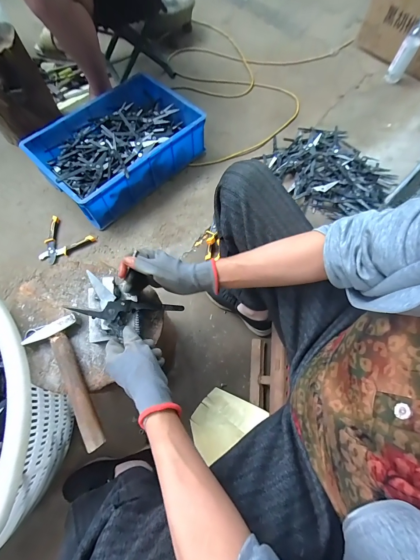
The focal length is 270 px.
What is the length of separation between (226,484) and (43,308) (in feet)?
1.330

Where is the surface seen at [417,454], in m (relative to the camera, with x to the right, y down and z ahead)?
(0.149, 0.125, 0.190)

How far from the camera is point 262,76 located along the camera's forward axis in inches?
44.89

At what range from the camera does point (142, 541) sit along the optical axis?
0.849 feet

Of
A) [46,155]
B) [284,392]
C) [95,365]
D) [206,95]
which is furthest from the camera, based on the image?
[206,95]

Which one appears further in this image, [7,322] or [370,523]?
[7,322]

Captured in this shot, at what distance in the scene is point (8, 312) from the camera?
456mm

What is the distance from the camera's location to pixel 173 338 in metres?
0.763

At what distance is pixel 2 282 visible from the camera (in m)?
0.830

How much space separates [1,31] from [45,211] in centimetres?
54.0

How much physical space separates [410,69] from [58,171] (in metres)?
1.449

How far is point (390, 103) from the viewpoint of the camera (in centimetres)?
110.0

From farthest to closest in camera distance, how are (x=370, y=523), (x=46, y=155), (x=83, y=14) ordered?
(x=46, y=155), (x=83, y=14), (x=370, y=523)

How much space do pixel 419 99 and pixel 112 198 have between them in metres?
1.304

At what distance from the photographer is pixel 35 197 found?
3.099 feet

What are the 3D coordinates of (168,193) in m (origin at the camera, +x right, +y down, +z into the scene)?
(-0.147, -0.311, 0.954)

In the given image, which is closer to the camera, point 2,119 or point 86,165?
point 86,165

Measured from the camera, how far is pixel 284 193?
1.346ft

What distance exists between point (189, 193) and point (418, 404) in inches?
34.63

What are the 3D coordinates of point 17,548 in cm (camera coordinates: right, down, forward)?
(-40.7, 56.9, 56.3)

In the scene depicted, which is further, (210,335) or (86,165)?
(86,165)

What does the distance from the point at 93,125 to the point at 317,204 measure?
825 millimetres

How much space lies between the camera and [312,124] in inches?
50.18
